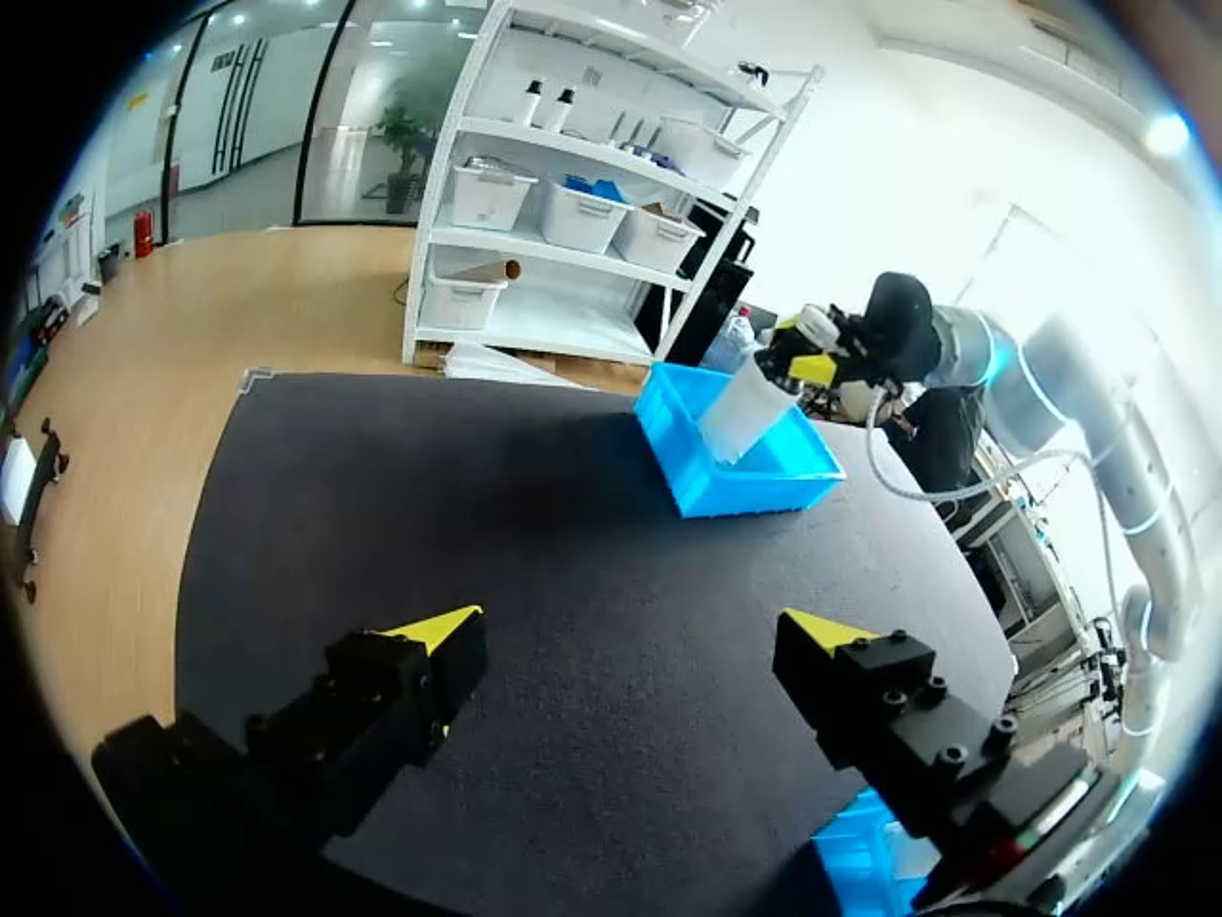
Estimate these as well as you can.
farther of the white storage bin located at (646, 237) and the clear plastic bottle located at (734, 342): clear plastic bottle
